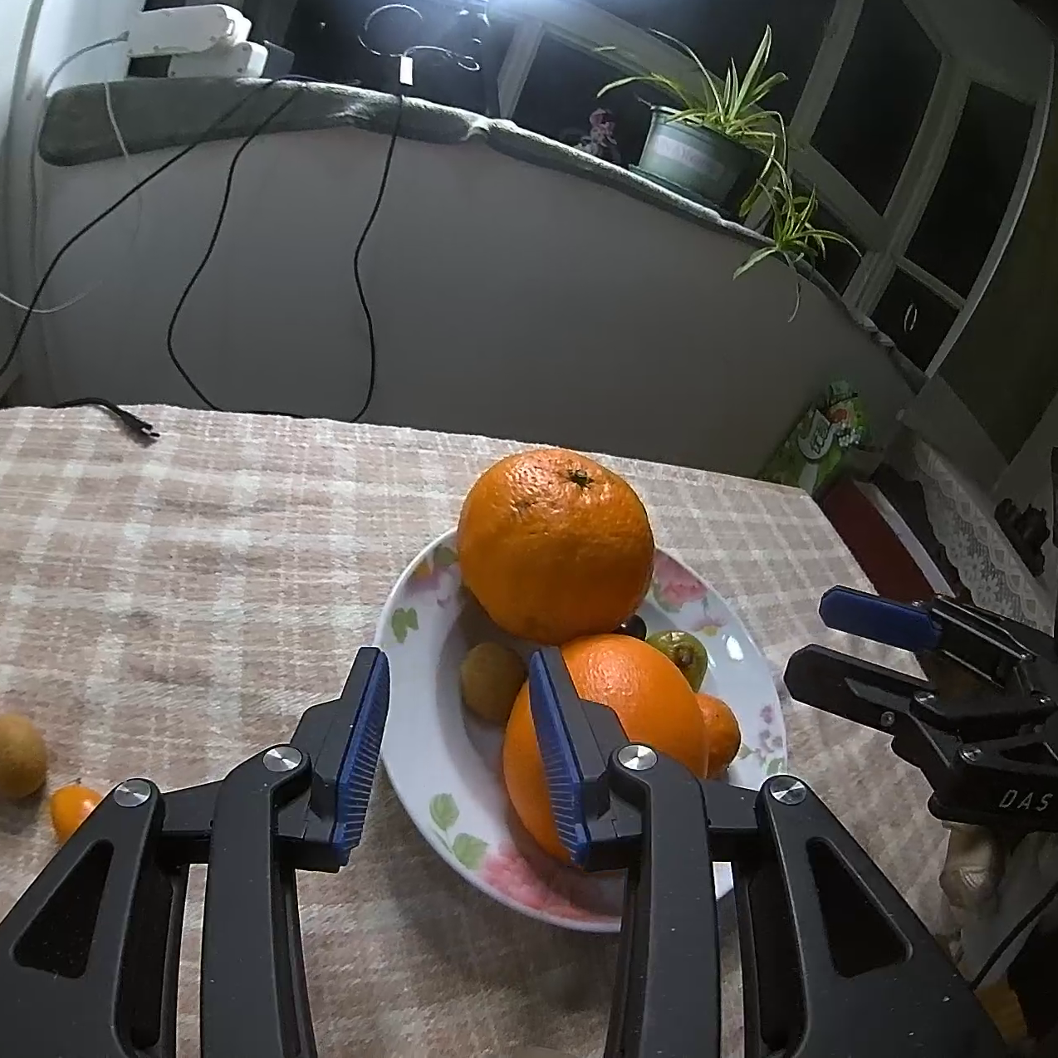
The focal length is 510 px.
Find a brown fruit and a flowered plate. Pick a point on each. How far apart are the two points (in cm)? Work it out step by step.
Brown fruit: at (490, 669), depth ≈ 17.6 cm
Flowered plate: at (438, 756), depth ≈ 15.1 cm
Offset in the image plane ≈ 2.8 cm
Depth offset = 17.6 - 15.1 = 2.5 cm
Straight-line distance = √(offset in the image plane² + depth offset²) = √(2.8² + 2.5²) = 3.8 cm
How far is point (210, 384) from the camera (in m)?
0.51
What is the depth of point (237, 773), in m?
0.07
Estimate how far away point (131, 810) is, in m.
0.06
